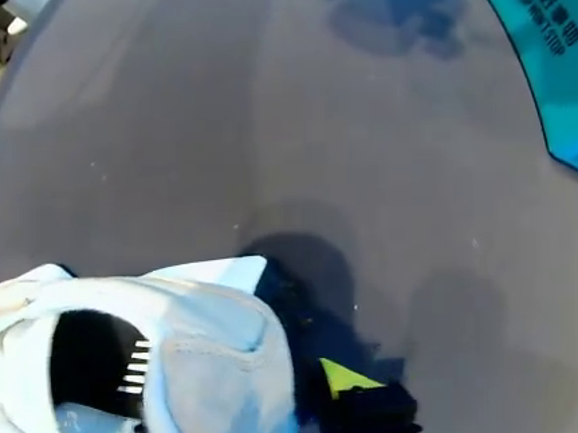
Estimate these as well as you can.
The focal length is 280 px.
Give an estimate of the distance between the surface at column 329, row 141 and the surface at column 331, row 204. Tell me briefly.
approx 3.9 centimetres
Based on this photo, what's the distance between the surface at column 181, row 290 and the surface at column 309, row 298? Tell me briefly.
Just about 8.2 centimetres.
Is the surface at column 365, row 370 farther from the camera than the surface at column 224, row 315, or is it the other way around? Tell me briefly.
It would be the surface at column 365, row 370.
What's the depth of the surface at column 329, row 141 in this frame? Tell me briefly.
Estimated at 16.5 centimetres.
